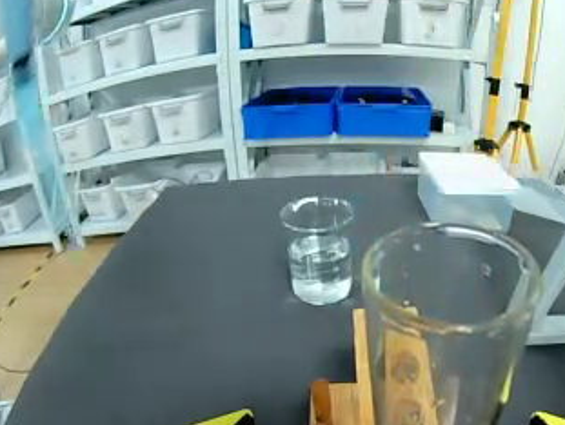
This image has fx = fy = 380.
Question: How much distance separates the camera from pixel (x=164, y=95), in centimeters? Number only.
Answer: 224.2

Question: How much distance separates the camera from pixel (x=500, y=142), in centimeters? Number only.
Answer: 173.5

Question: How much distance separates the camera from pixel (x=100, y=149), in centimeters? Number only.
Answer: 207.4

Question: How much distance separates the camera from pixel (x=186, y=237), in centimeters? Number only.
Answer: 51.2

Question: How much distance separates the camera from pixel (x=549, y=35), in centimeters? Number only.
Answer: 172.1

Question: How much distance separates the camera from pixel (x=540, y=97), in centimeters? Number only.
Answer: 189.4

